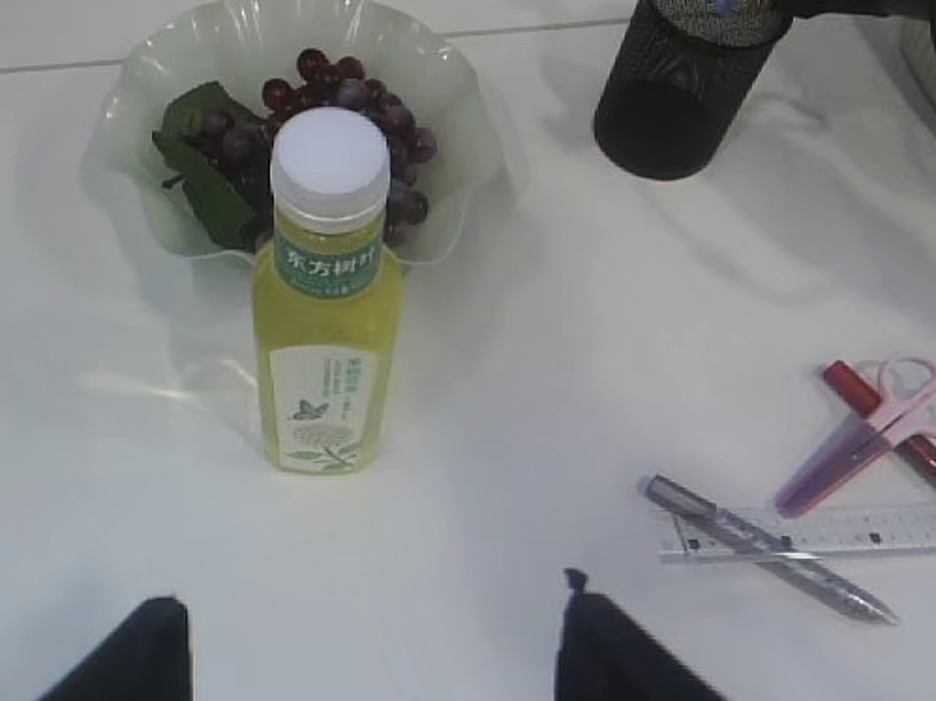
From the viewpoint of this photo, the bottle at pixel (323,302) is 349 mm away.
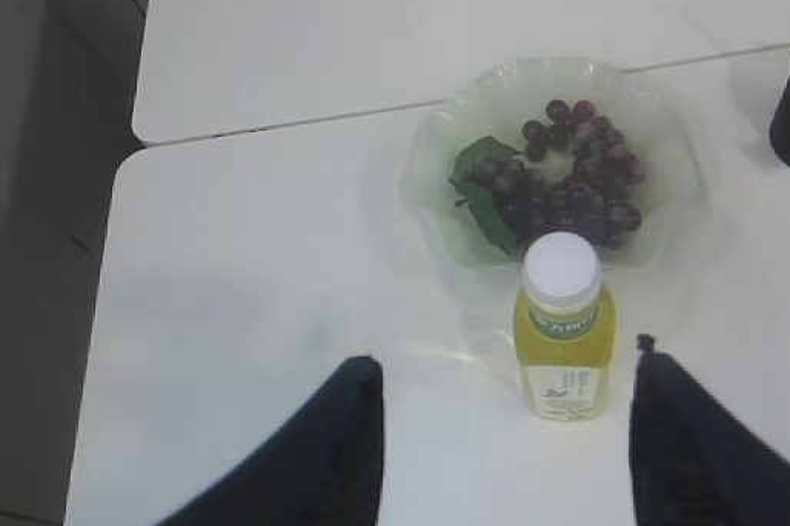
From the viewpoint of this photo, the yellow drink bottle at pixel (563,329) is 416 mm away.
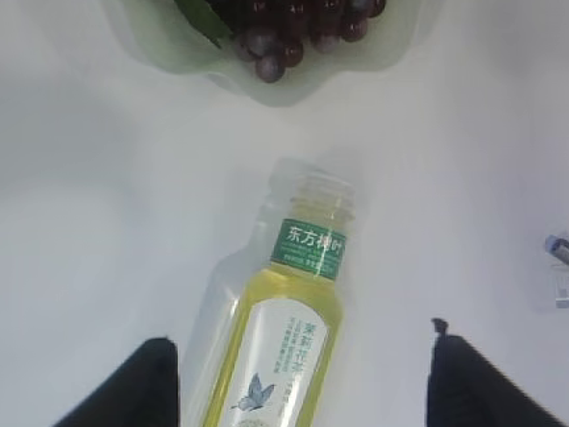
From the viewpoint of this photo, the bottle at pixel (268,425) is 347 mm away.
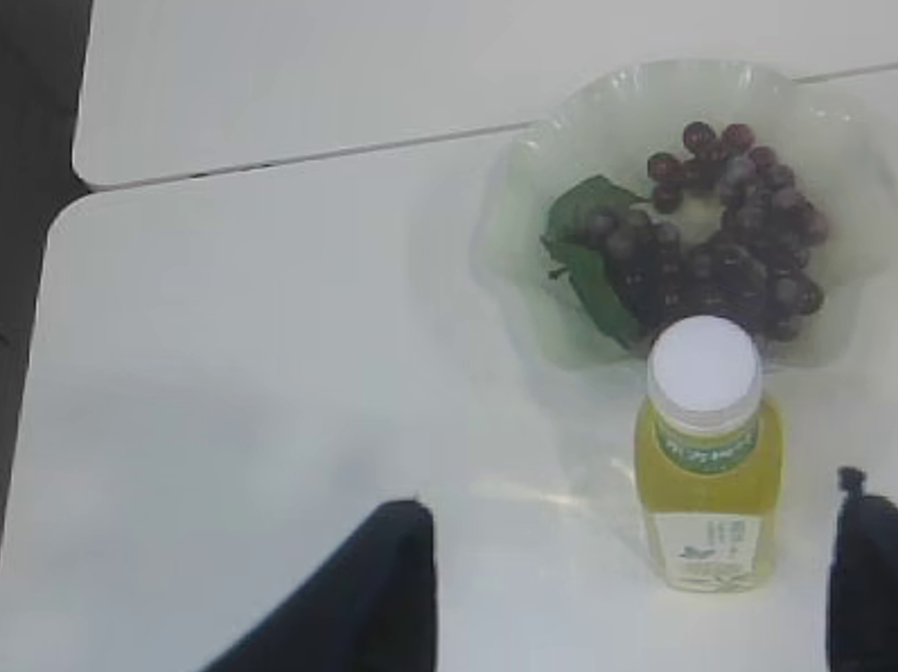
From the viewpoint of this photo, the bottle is 417 mm away.
